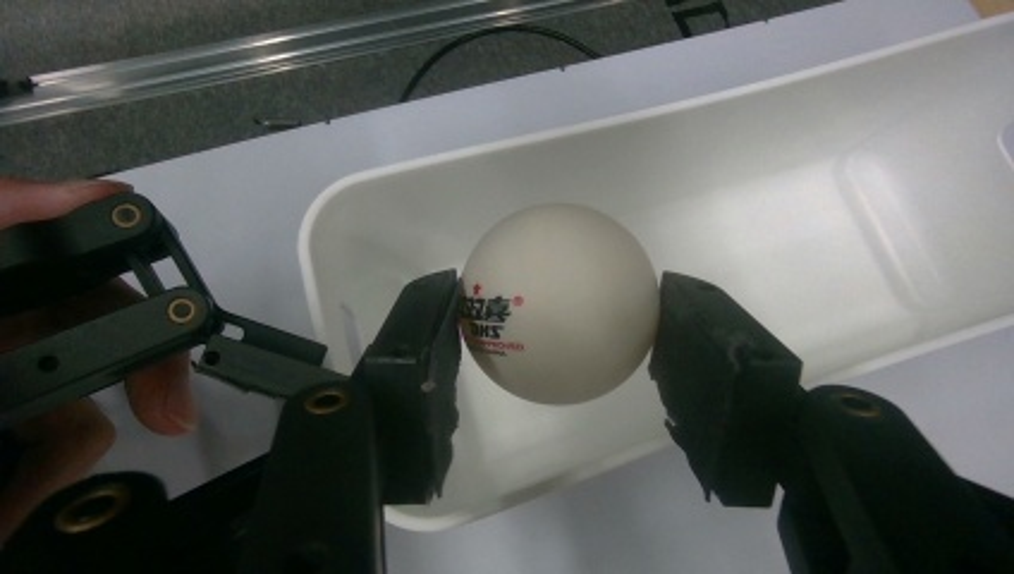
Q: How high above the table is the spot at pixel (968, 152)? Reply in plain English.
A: It's 46 mm up.
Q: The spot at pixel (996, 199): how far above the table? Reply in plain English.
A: Its height is 45 mm.
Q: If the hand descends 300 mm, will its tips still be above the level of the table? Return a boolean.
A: False.
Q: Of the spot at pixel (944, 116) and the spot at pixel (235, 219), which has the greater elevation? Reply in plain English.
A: The spot at pixel (944, 116) is higher.
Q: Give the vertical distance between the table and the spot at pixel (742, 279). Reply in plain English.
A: Its height is 0 mm.
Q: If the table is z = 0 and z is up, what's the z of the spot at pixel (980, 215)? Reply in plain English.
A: Its height is 37 mm.
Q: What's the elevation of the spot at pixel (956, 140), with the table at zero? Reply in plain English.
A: It's 45 mm up.
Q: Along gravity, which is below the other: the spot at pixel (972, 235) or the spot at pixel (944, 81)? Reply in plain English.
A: The spot at pixel (972, 235) is lower.
